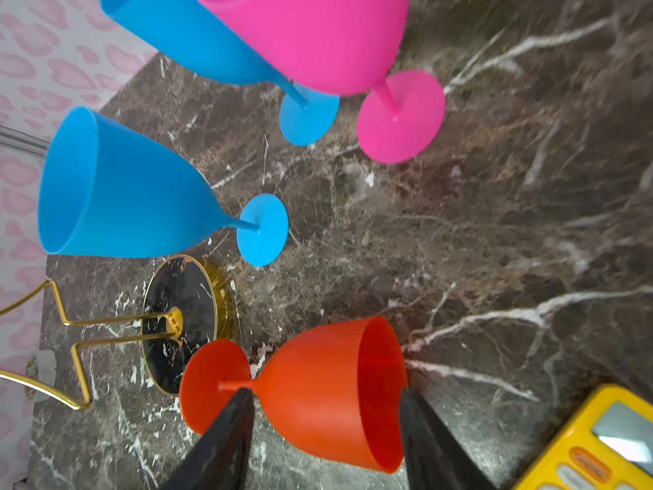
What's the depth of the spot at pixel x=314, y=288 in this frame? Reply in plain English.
The z-distance from the camera to the spot at pixel x=314, y=288 is 25.7 centimeters.
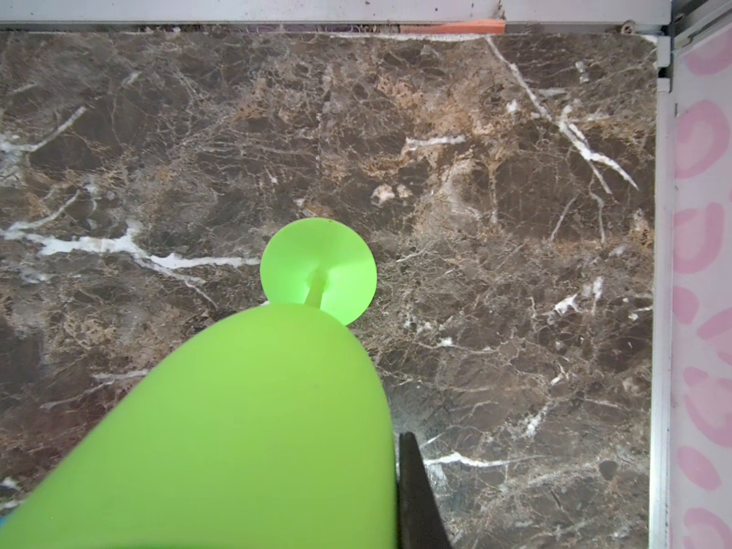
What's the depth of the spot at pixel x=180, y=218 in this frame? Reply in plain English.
The z-distance from the camera to the spot at pixel x=180, y=218 is 21.4 centimeters.
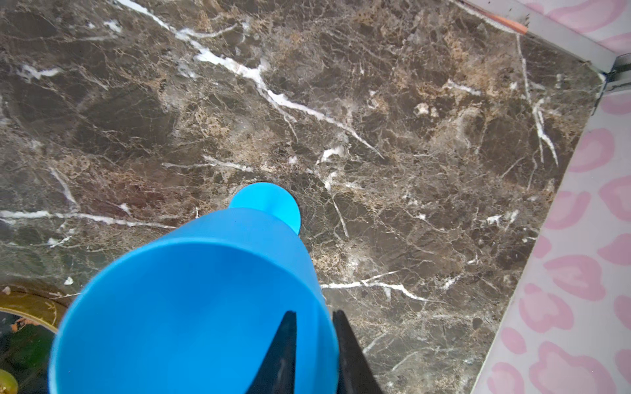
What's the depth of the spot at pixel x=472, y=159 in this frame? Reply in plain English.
The z-distance from the camera to the spot at pixel x=472, y=159 is 25.1 centimeters.
